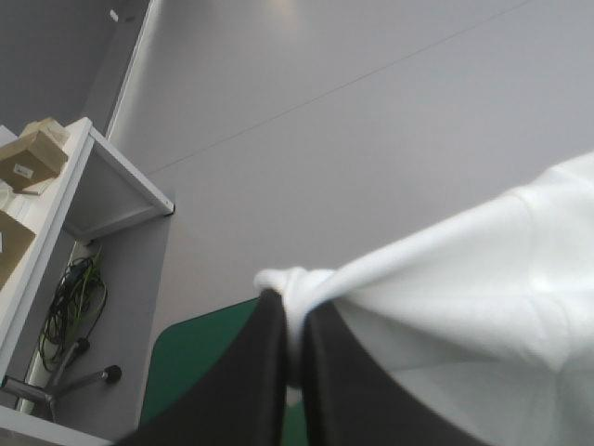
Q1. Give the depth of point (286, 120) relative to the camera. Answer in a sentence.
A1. I'd say 2.23 metres.

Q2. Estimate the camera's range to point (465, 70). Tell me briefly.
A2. About 1.83 metres.

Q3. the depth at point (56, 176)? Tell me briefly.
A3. 1.71 metres or so.

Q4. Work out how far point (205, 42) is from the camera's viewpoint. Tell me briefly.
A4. Roughly 3.42 metres.

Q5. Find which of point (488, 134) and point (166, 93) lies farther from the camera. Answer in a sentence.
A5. Point (166, 93) lies farther out.

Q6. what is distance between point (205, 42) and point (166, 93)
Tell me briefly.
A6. Close to 0.55 metres.

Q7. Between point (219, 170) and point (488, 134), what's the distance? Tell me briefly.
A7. ~1.25 metres

